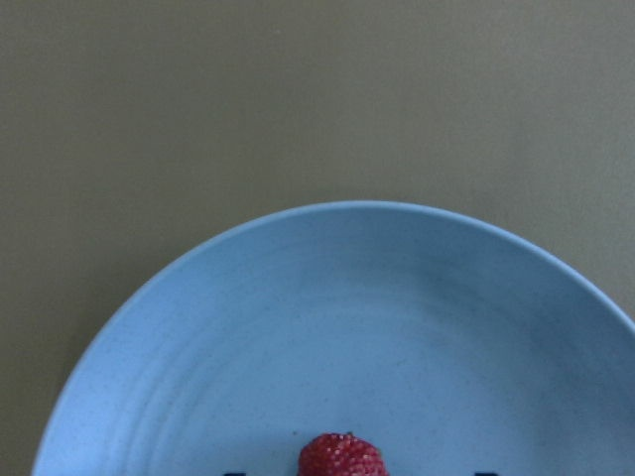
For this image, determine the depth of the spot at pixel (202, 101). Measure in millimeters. 198 millimeters
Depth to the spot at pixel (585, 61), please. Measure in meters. 0.187 meters
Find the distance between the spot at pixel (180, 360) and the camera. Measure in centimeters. 17.3 centimeters
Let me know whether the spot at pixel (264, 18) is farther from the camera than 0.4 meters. No
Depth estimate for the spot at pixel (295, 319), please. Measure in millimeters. 178 millimeters
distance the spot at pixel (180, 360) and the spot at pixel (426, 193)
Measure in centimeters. 11.6 centimeters
